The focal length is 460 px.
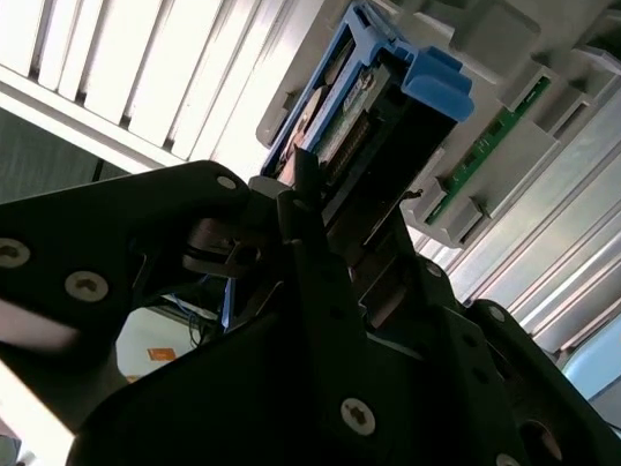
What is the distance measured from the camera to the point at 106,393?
0.07m

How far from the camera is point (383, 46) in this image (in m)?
0.15

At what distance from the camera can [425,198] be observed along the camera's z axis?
1.235 ft

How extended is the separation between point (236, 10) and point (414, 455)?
333mm

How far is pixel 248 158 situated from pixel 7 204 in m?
0.32

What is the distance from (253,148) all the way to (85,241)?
316 mm

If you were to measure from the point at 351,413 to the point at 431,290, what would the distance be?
0.06 m

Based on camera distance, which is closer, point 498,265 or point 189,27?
point 189,27

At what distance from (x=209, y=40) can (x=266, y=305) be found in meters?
0.30

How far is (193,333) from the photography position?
1.37m

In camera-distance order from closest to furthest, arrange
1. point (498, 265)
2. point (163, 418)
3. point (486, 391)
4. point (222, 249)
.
point (163, 418), point (486, 391), point (222, 249), point (498, 265)

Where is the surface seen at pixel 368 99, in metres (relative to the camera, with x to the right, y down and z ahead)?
(0.018, -0.041, 0.139)

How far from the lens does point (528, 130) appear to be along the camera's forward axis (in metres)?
0.35

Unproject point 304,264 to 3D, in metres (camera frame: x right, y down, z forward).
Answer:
(-0.001, 0.006, 0.093)

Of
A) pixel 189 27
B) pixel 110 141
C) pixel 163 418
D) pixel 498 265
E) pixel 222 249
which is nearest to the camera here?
pixel 163 418

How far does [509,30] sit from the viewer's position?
0.20 m

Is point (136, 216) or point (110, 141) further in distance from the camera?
point (110, 141)

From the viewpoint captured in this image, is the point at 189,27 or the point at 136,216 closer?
the point at 136,216

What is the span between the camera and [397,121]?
0.13 meters

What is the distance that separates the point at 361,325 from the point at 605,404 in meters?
0.49

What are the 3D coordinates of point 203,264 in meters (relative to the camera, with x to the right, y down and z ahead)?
(-0.025, 0.007, 0.107)

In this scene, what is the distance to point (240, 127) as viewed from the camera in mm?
375

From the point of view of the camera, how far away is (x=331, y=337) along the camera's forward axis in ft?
0.26
